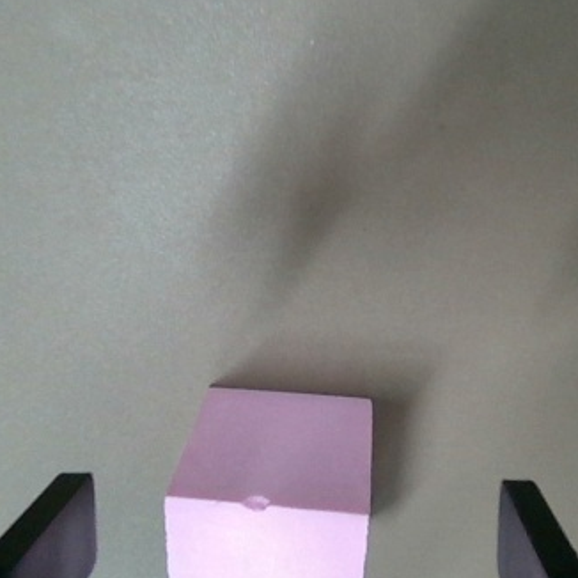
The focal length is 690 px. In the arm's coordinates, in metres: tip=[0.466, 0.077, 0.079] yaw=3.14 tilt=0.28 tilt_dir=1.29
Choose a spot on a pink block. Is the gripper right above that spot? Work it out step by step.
Pink block: at (270, 490)
Spot straight below the gripper: (329, 344)
Gap right in the picture ≈ -0.015 m
Gap up in the picture ≈ -0.025 m
Picture right, in the arm's axes = (cos(yaw), sin(yaw)) = (cos(3.14), sin(3.14)) = (-1.000, 0.002)
Picture up, in the arm's axes = (-sin(yaw), cos(yaw)) = (-0.002, -1.000)
Move = gap right × picture right + gap up × picture up = -0.015 × (-1.000, 0.002) + (-0.025) × (-0.002, -1.000) = (0.015, 0.025) m
New position = tip + move = (0.466, 0.077) + (0.015, 0.025) = (0.481, 0.102) m
Distance to move = √(0.015² + 0.025²) = 0.029 m
Lined up (within 0.02 m)? 0.029 ≥ 0.02, so no
